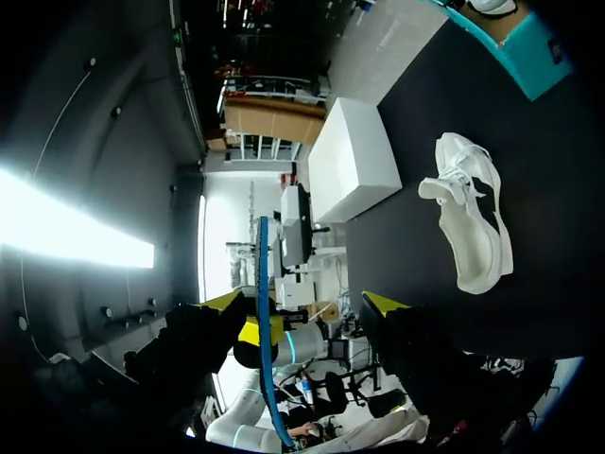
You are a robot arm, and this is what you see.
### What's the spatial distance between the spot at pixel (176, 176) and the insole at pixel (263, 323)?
about 5439 millimetres

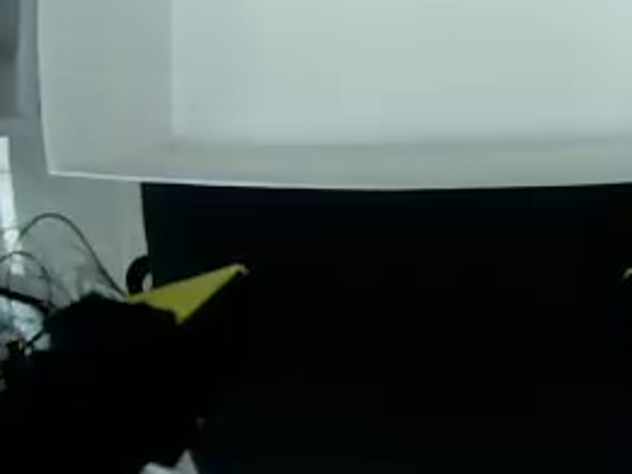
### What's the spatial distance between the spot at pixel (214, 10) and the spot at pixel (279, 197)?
about 145 millimetres

